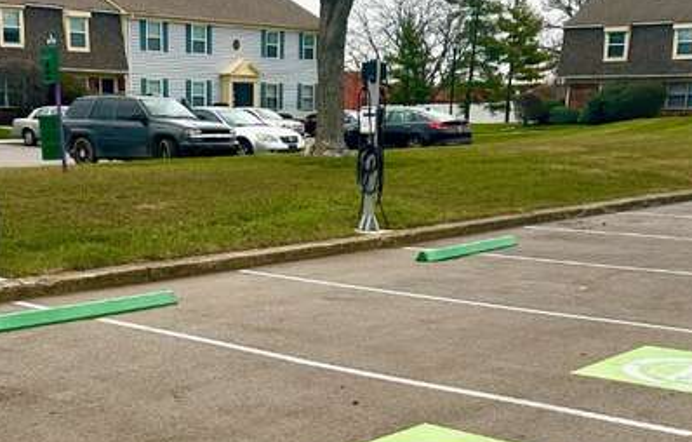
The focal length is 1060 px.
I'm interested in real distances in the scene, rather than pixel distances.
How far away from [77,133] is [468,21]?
41.4 metres

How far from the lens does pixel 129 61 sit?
162 ft

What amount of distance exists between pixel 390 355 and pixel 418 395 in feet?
3.41

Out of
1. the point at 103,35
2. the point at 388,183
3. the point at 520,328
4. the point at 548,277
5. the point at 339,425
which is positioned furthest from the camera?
the point at 103,35

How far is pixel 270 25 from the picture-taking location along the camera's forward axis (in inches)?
2161

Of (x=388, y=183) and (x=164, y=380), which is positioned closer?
(x=164, y=380)

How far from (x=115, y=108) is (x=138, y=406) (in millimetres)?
18671

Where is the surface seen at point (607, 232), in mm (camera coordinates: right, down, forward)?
(3663, 163, 14941)

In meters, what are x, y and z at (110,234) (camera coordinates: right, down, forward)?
(-2.64, 0.14, 11.73)

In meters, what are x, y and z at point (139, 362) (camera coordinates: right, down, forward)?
(-1.40, 0.96, 7.10)

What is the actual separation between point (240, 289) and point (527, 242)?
502cm

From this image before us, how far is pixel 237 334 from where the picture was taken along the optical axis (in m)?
8.03

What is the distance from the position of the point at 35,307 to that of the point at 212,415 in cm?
369

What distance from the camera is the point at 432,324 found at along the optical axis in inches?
336

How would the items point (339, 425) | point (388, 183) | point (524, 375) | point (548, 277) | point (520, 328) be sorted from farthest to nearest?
1. point (388, 183)
2. point (548, 277)
3. point (520, 328)
4. point (524, 375)
5. point (339, 425)

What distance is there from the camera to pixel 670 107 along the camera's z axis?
168 ft

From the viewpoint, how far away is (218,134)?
23805 mm

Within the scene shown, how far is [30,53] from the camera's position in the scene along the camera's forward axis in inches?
1829

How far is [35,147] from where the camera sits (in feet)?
113

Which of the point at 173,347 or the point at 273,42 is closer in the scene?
the point at 173,347

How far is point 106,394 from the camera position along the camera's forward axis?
20.7 feet

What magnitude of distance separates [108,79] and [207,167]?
32.6 metres

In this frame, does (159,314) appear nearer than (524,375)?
No
